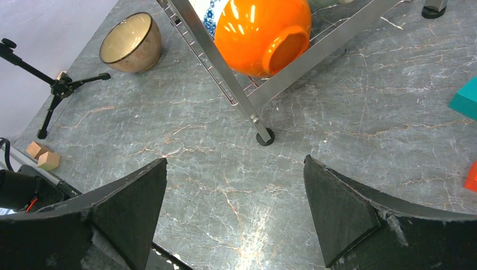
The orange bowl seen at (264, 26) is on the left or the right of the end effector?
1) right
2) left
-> 1)
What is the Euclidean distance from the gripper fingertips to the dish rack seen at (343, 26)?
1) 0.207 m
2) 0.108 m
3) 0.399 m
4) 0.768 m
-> 1)
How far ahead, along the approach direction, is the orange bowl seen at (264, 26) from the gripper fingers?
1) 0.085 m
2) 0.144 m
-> 2)
